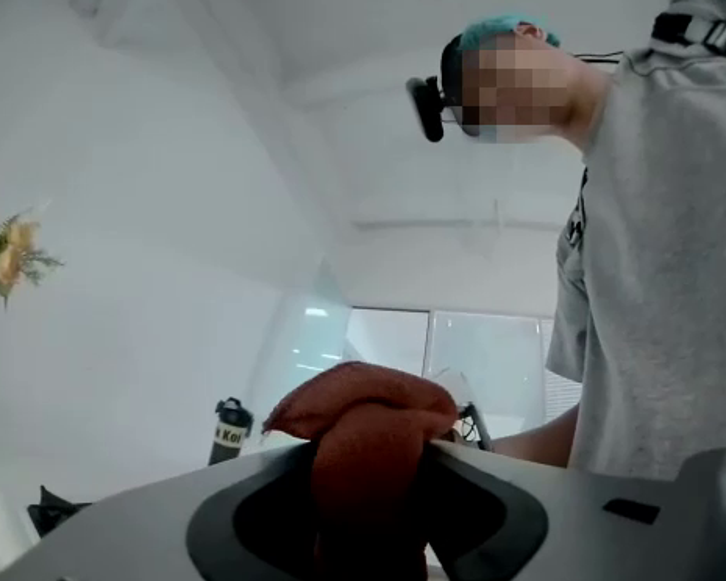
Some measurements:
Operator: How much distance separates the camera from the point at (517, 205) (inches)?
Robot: 85.8 inches
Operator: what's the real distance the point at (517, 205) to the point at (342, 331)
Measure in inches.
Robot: 88.5 inches
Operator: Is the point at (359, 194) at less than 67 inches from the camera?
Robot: No
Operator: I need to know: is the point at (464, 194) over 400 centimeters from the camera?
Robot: No
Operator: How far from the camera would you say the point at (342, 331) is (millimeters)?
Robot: 2328 millimeters
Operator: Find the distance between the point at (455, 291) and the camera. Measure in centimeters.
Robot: 231.2 centimeters
